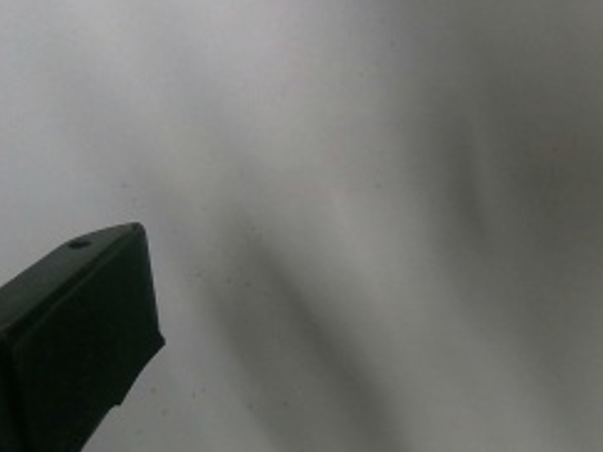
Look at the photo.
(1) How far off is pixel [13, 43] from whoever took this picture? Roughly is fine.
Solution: Approx. 5 in.
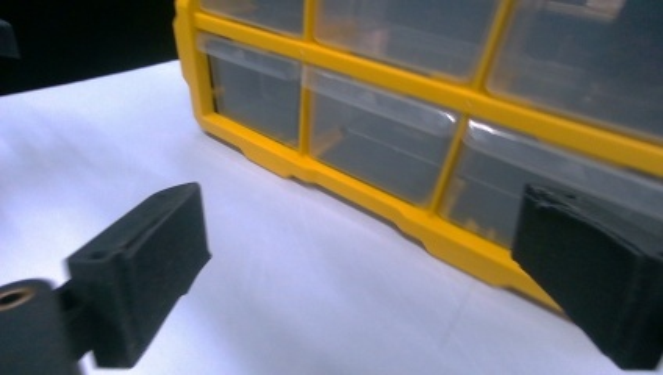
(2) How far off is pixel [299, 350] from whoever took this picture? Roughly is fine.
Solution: Approx. 7 in.
